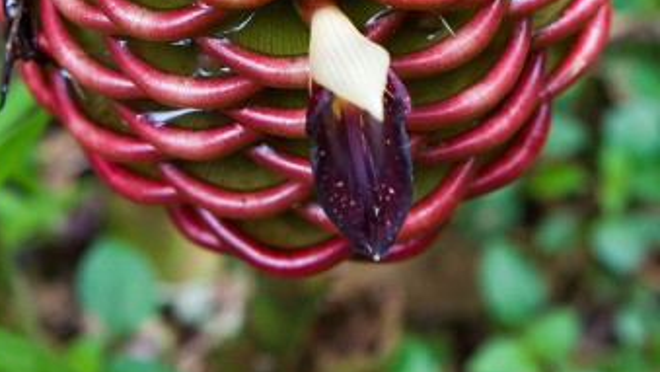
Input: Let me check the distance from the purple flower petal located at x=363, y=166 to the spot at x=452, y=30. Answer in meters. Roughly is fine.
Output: 0.03 meters
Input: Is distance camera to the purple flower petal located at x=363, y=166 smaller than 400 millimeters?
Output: Yes
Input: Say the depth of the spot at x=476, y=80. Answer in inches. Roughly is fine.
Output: 10 inches
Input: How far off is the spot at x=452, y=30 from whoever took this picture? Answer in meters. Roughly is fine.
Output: 0.25 meters
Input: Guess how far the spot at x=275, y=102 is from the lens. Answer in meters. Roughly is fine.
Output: 0.26 meters
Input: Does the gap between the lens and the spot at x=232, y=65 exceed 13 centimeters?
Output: Yes
